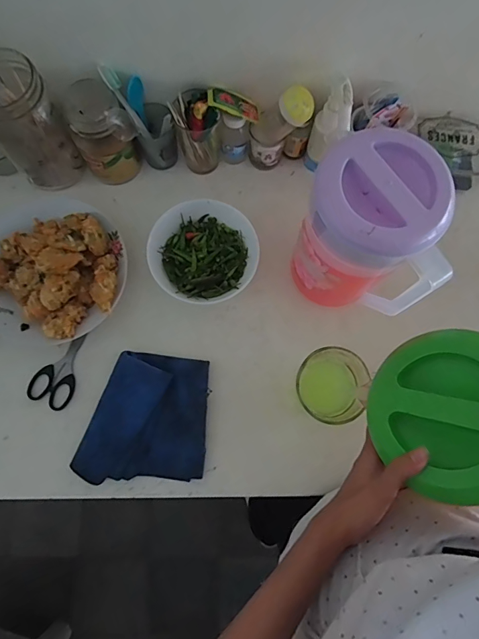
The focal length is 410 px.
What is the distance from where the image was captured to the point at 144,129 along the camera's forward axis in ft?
1.824

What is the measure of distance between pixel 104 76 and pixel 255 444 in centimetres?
49.9

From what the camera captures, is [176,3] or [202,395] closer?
[202,395]

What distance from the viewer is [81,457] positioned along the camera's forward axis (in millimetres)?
508

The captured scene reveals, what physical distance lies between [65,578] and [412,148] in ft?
4.496

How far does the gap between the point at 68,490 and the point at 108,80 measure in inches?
20.08

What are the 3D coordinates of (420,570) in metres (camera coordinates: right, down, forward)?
(0.126, 0.175, 0.282)

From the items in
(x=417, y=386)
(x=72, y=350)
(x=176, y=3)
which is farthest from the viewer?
(x=176, y=3)

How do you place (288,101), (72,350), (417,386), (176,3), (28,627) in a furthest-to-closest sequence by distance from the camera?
1. (28,627)
2. (176,3)
3. (72,350)
4. (288,101)
5. (417,386)

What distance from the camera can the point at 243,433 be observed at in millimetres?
534

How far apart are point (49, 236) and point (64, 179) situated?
13.2 centimetres

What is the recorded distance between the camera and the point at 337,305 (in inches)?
21.70

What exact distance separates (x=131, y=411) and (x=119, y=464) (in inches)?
2.67

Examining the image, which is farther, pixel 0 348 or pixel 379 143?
pixel 0 348

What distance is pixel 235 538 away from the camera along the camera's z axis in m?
1.194

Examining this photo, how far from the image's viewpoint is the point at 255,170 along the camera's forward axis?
0.620m

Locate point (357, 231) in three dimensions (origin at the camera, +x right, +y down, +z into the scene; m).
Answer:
(0.103, -0.077, 0.356)

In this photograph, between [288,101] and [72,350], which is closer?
[288,101]

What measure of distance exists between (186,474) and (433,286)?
35.9 centimetres

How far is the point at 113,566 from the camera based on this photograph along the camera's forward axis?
4.039 feet

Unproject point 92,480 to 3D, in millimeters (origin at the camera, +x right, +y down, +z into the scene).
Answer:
(-183, 200, 505)

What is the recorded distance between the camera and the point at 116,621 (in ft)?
3.875

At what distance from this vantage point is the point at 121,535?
42.14 inches
